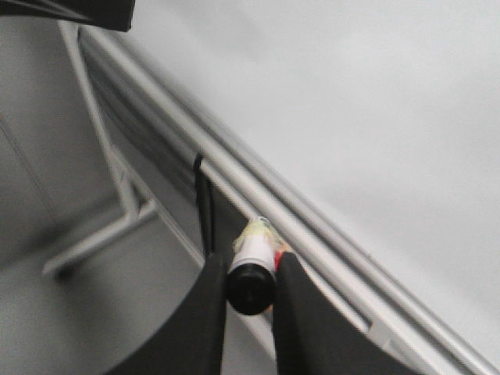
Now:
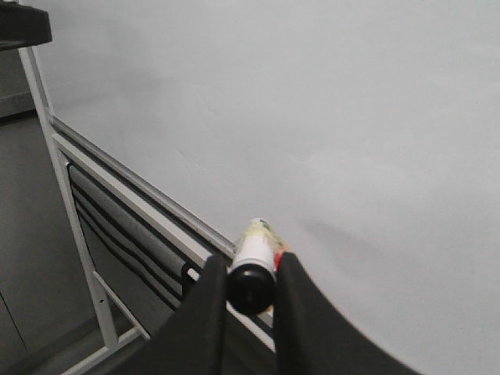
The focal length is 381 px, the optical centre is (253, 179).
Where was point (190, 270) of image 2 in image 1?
[202, 164]
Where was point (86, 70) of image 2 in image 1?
out of view
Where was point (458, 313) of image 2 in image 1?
[466, 245]
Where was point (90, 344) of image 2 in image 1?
[112, 214]
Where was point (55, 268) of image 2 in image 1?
[76, 144]
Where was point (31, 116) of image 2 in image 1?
out of view
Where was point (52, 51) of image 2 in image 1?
out of view
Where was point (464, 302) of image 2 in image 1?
[476, 237]
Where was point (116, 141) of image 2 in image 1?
hidden
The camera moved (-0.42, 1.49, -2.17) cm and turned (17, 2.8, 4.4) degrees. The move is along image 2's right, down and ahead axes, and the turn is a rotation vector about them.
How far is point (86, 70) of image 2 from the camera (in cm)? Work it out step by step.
Same point in image 1: out of view, so can't triangulate
Depth by eye: about 52.1 cm
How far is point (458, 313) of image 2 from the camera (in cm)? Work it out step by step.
Same point in image 1: (466, 245)
Lens distortion: small
With the camera's turn undone = (466, 245) rotated by (-17, -2.8, -4.4) degrees = (470, 350)
Shift in y = 350 - 313 = 37 px
Pixels from centre = 350 - 179 = 171 px
Depth = (focal length * move down - pixels from centre * move ahead) / shift = (381 * 1.49 - 171 * (-2.17)) / 37 = (567.69 - (-371.07)) / 37 = 938.76 / 37 = 25.4 cm
